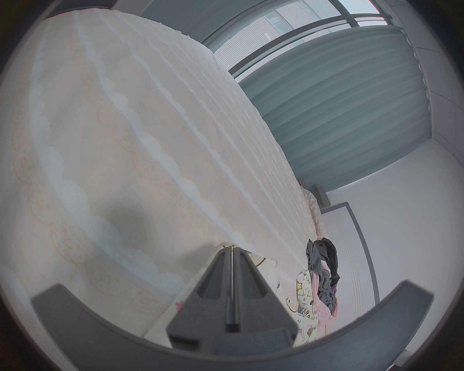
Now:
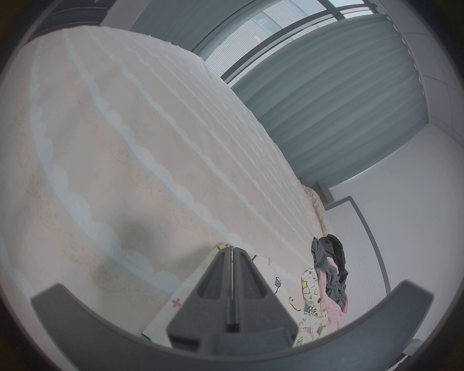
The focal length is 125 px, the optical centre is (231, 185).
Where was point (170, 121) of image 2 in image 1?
[178, 110]
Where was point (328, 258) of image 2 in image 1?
[321, 261]
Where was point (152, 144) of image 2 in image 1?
[160, 132]
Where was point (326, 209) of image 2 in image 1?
[322, 212]
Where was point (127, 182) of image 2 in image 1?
[131, 172]
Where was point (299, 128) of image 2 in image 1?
[302, 130]
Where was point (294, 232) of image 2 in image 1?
[292, 234]
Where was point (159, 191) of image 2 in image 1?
[165, 184]
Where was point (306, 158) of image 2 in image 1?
[306, 161]
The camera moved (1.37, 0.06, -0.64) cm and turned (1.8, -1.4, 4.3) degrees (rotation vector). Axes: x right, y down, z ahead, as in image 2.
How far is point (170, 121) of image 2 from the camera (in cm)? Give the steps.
Match in image 1: (178, 110)
Lens distortion: too large to triangulate
Depth by eye: about 15.8 cm
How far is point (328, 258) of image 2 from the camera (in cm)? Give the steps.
Match in image 1: (321, 261)
Lens distortion: too large to triangulate
Depth by eye: about 41.2 cm
